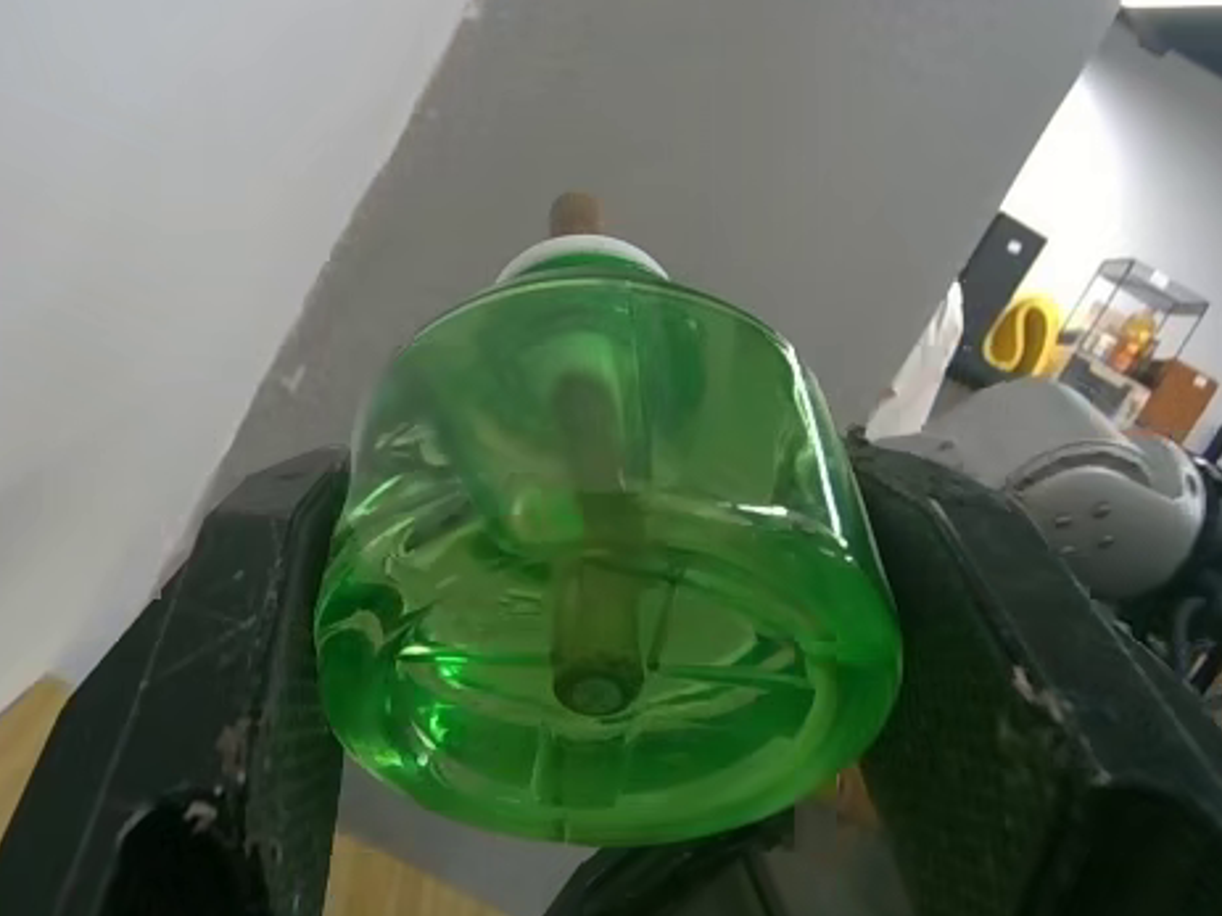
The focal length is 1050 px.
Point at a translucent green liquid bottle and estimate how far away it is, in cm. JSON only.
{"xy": [608, 626], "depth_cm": 7.5}
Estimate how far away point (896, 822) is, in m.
0.08
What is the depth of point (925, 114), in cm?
63.5
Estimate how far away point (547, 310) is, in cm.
9.0
